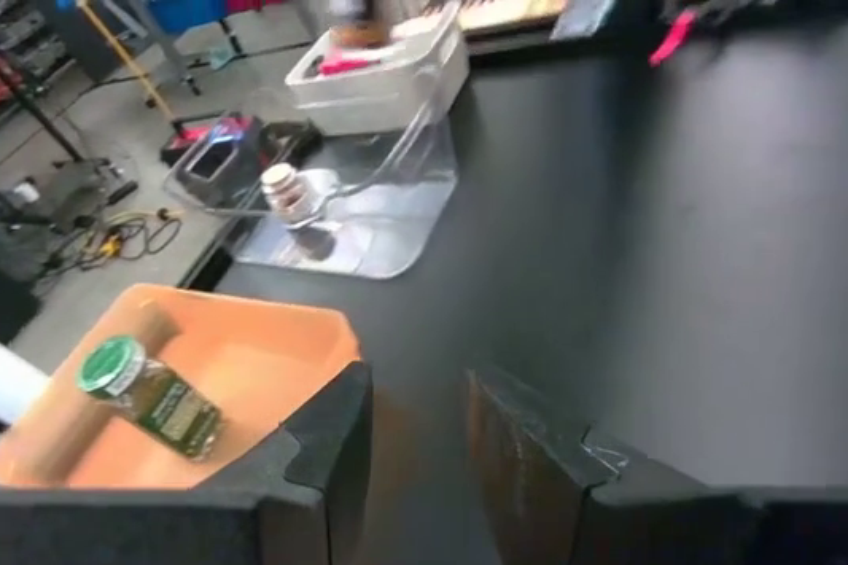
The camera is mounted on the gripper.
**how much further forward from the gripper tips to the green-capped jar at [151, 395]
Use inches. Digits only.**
8.2

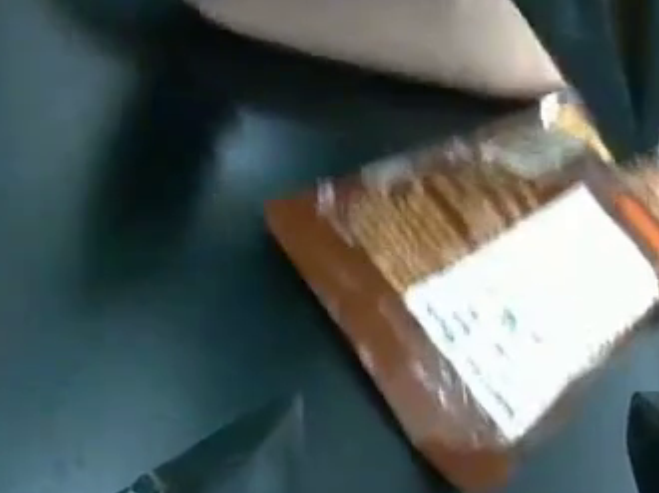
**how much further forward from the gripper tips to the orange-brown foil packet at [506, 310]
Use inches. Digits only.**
1.8

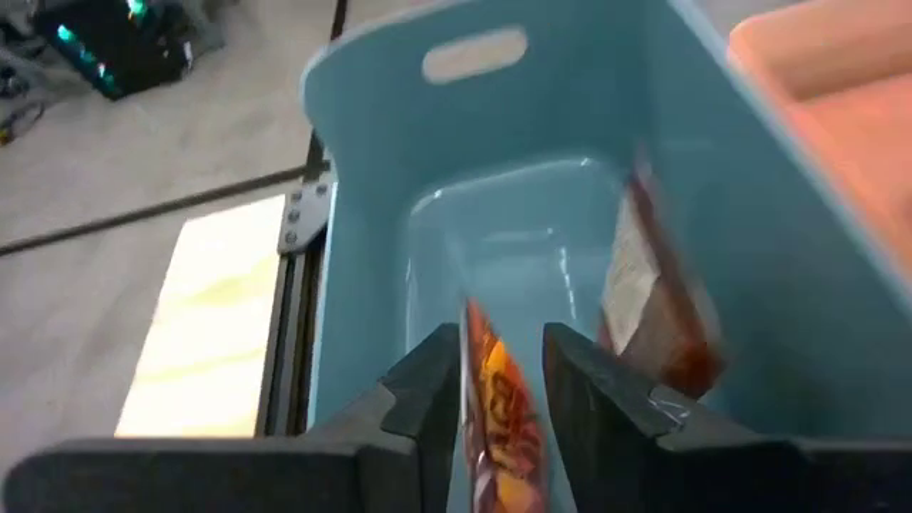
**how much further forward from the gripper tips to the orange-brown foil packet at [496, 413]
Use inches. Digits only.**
0.3

